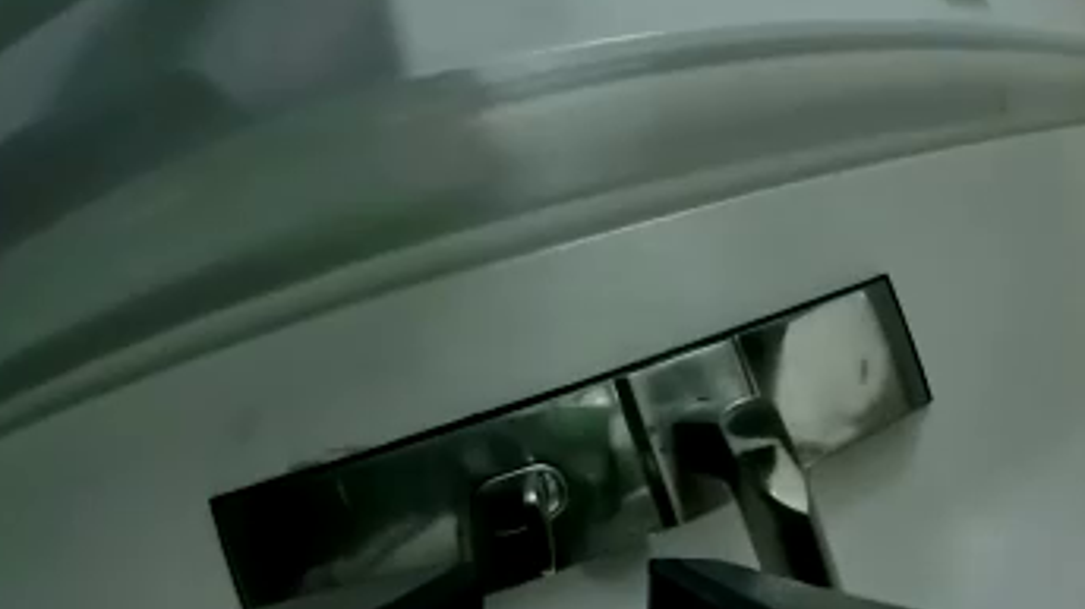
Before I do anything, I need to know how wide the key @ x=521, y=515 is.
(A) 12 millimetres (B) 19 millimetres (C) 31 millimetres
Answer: C
